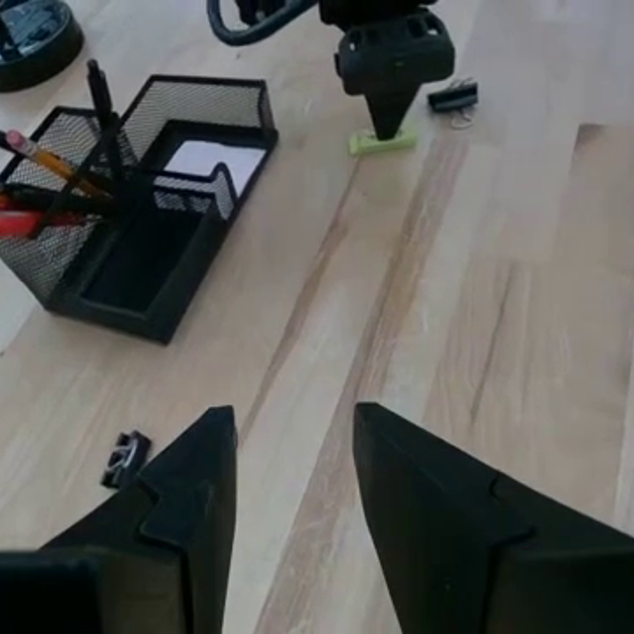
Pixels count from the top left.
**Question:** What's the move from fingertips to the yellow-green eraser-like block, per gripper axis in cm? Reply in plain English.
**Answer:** The TCP reaches the yellow-green eraser-like block after a tool-frame translation of 8.8 centimeters to the right, 3.4 centimeters up and 35.8 centimeters forward.

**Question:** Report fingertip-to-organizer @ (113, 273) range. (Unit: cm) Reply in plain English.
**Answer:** From the end effector fingertips to the organizer it is 31.5 centimeters.

